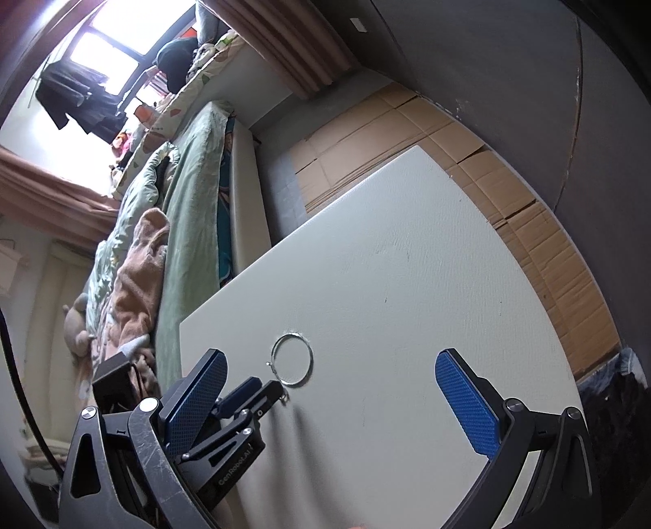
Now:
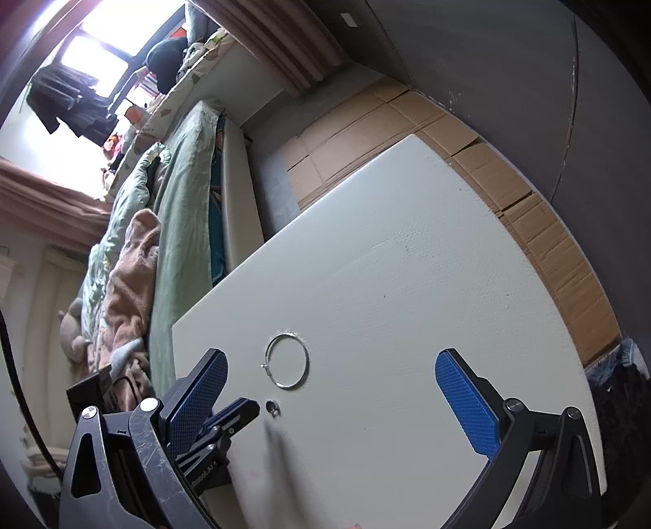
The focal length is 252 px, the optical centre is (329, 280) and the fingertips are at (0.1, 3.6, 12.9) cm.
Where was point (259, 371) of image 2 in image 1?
[266, 368]
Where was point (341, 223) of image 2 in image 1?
[347, 229]
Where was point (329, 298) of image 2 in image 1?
[334, 300]
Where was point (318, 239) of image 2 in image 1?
[325, 244]
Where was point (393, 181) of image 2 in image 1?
[398, 191]
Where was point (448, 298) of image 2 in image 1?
[446, 304]
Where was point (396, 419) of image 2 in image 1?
[397, 417]
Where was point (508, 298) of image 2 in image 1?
[502, 304]
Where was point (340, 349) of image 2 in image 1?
[343, 349]
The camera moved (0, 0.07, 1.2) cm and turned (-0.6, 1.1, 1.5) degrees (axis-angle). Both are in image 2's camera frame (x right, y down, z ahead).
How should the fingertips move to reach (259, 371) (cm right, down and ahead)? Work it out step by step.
Same point in image 1: (266, 368)
Lens distortion: small
Without the rotation = (266, 368) rotated by (0.6, -1.1, -1.5) degrees = (263, 367)
Shift in x = 263 - 259 = 4 px, too small to triangulate
Estimated depth ≈ 23.1 cm
Right of the camera ≈ -6.9 cm
Down from the camera ≈ 9.0 cm
Offset = (right, down, depth) - fingertips = (-6.9, 9.0, 23.1) - (0.1, 3.6, 12.9) = (-7.0, 5.4, 10.2) cm
Between the fingers? no
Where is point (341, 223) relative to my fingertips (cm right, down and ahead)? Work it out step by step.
Same point in image 1: (347, 229)
Lens distortion: small
Without the rotation = (347, 229) rotated by (0.6, -1.1, -1.5) degrees = (341, 226)
Shift in y = 226 - 223 = 3 px, too small to triangulate
Estimated depth ≈ 22.5 cm
Right of the camera = (x - centre x) × depth / focal length = (341 - 329) × 22.5 / 252 = 1.1 cm
Down from the camera = (y - centre y) × depth / focal length = (223 - 280) × 22.5 / 252 = -5.1 cm
Offset = (right, down, depth) - fingertips = (1.1, -5.1, 22.5) - (0.1, 3.6, 12.9) = (1.0, -8.7, 9.6) cm
Between the fingers? no
